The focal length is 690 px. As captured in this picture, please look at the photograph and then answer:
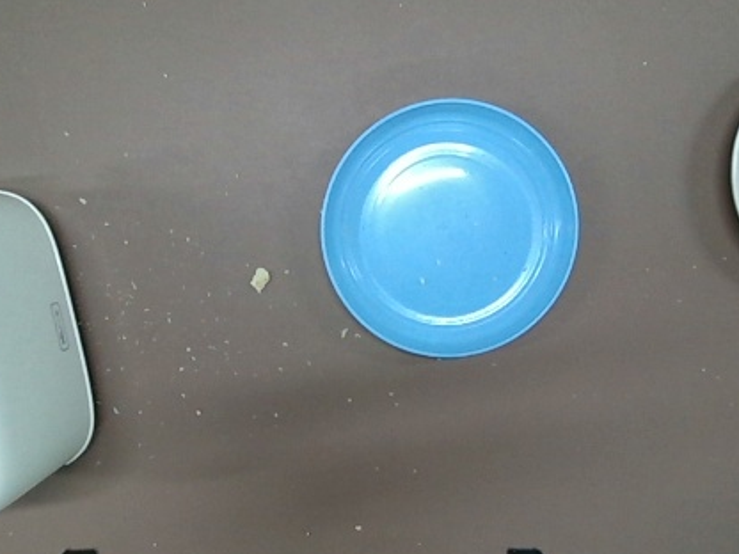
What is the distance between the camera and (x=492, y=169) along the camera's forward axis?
0.545 m

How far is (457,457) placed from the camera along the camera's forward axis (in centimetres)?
57.2

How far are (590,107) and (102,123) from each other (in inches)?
15.33

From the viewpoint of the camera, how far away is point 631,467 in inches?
22.56

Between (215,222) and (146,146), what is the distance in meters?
0.082

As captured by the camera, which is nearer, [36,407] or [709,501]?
[36,407]

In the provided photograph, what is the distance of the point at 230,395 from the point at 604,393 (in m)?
0.310

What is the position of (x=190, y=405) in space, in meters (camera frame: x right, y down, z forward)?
(-0.150, 0.108, 0.568)

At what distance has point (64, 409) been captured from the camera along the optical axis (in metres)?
0.506

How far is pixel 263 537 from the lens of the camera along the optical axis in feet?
1.892

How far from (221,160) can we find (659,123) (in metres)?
0.349

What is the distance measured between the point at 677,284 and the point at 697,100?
0.146 meters

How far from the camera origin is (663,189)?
1.825 feet

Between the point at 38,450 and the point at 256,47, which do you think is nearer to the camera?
the point at 38,450

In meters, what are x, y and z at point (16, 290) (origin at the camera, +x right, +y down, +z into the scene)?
(-0.245, 0.009, 0.469)

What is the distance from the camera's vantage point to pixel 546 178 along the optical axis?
54.0cm

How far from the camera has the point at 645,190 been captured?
0.557 meters

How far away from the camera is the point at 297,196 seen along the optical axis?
55.6cm

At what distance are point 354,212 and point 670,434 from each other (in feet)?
1.047

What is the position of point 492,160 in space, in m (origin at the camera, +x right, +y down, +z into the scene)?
(0.096, -0.090, 0.544)
